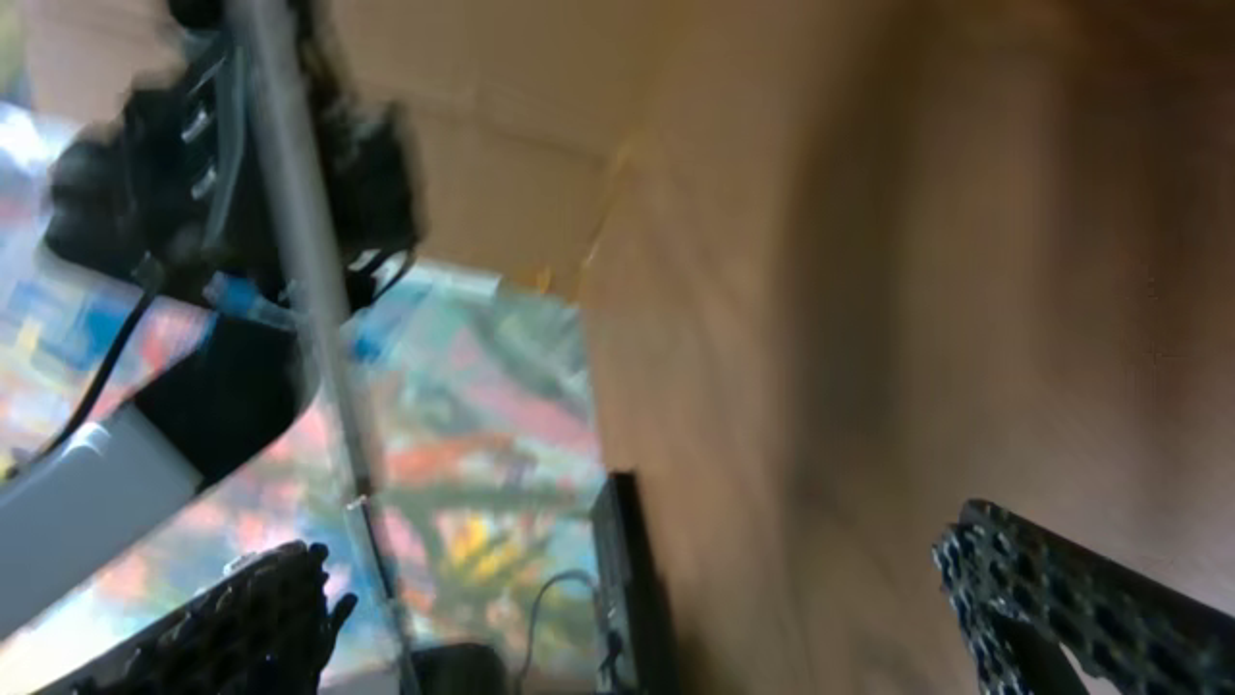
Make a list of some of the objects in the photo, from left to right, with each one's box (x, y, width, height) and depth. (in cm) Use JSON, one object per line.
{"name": "colorful painting", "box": [0, 112, 604, 581], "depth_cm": 96.3}
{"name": "cardboard box", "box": [23, 0, 649, 295], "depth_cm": 69.4}

